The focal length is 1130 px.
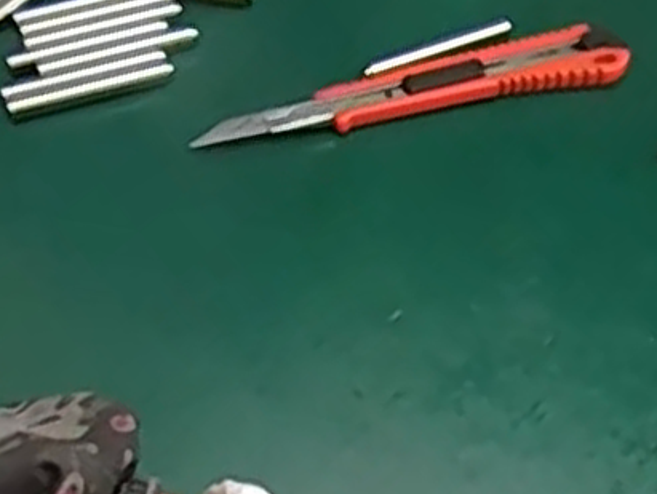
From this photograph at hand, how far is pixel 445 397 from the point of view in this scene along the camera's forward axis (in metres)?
0.33

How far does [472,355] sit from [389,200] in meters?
0.07

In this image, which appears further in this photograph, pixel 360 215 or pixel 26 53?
pixel 26 53

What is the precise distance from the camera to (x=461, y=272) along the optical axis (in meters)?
0.35

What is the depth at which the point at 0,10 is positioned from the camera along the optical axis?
44.3 centimetres

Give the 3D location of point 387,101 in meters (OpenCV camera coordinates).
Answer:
(0.021, -0.051, 0.395)

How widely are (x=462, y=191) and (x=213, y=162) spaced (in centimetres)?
8.7

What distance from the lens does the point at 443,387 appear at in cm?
32.8

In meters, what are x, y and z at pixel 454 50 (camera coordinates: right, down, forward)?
(0.046, -0.072, 0.405)

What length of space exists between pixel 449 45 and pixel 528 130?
45mm

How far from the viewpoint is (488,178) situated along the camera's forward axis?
0.38 meters

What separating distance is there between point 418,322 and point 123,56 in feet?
0.52

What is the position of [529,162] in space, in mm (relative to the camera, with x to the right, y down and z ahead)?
(69, -29, 382)

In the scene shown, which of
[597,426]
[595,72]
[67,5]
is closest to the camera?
[597,426]

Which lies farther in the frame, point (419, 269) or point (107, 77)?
point (107, 77)

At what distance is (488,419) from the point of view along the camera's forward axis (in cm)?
32.1

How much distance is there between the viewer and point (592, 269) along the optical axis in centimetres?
35.3

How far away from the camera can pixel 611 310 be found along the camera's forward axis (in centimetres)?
34.3

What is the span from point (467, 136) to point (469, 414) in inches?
4.37

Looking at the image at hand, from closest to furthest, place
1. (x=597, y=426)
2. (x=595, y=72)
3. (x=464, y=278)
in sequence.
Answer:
(x=597, y=426)
(x=464, y=278)
(x=595, y=72)

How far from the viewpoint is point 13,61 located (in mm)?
420

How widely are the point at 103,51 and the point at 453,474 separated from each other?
0.21m

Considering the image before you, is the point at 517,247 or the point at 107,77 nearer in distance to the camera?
the point at 517,247
